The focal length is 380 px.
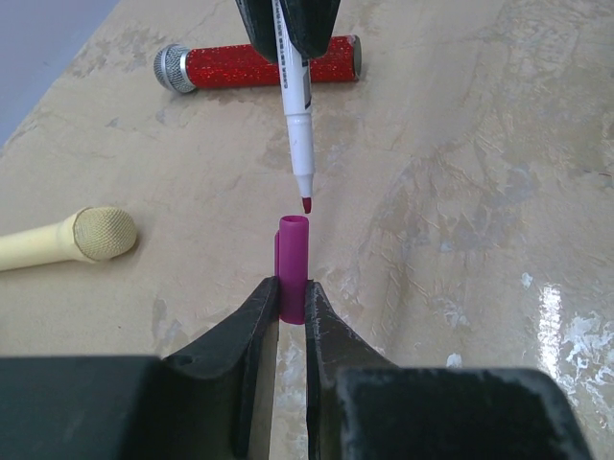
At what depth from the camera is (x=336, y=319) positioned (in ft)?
0.349

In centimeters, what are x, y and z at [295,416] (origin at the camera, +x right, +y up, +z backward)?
(-1.1, -11.4, -23.2)

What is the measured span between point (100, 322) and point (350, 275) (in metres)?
0.213

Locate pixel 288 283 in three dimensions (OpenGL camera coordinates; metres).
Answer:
(-0.009, -0.019, -0.140)

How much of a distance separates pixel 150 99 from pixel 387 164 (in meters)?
0.317

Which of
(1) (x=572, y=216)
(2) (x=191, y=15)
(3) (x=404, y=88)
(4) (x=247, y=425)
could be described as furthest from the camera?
(2) (x=191, y=15)

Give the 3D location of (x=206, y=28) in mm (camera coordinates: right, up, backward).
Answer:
(-144, 277, -500)

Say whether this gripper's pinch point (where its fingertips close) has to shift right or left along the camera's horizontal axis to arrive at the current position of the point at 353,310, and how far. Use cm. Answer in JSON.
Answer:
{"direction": "right", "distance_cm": 3.6}

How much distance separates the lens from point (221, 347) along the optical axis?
3.34 inches

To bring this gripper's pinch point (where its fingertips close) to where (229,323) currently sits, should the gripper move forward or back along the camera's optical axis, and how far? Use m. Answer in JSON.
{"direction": "back", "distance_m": 0.047}

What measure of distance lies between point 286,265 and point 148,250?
238mm

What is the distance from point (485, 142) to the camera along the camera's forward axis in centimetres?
29.2

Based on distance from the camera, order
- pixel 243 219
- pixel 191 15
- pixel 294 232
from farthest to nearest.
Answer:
pixel 191 15 > pixel 243 219 > pixel 294 232

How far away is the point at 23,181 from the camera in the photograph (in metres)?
0.443

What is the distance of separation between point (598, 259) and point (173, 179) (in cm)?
35.3

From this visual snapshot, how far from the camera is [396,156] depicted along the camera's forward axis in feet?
1.014

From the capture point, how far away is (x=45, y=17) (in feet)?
1.841

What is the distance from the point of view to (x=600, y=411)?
0.632ft

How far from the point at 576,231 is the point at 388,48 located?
25.1 centimetres

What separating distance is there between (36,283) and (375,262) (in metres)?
0.320

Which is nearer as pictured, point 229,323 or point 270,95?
point 229,323

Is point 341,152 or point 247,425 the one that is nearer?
point 247,425

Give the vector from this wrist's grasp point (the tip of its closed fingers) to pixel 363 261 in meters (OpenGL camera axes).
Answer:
(0.044, 0.004, -0.123)

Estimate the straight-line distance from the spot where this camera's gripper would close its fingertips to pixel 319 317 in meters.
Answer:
0.042

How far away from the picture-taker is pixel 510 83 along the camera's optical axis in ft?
1.031

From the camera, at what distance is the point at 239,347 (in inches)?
3.35
